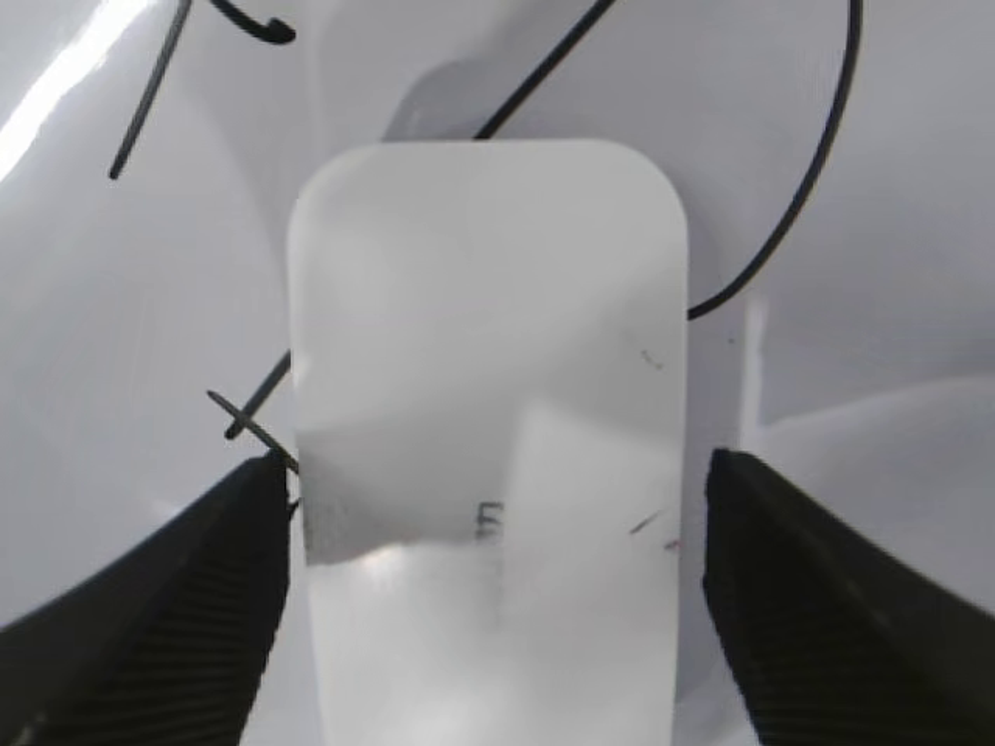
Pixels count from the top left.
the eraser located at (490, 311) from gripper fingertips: 31 millimeters
